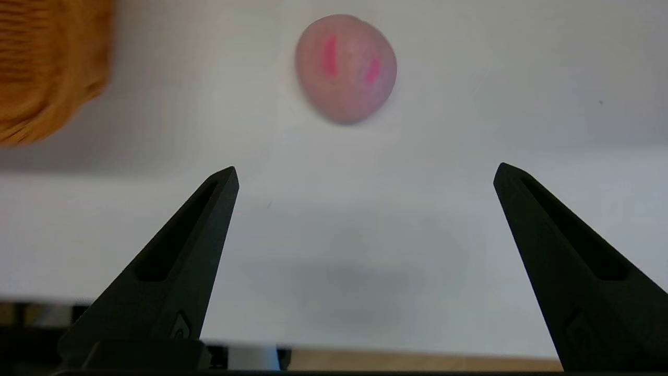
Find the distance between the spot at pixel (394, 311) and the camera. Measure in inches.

approximately 10.5 in

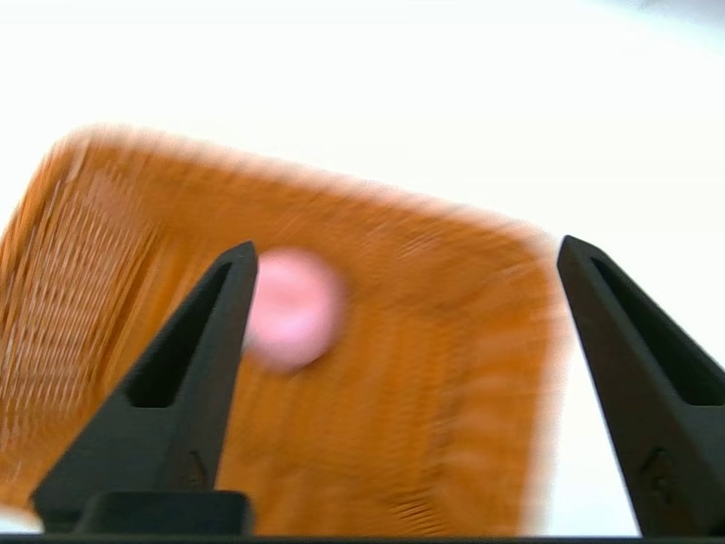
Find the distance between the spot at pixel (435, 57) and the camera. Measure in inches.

approximately 15.6 in

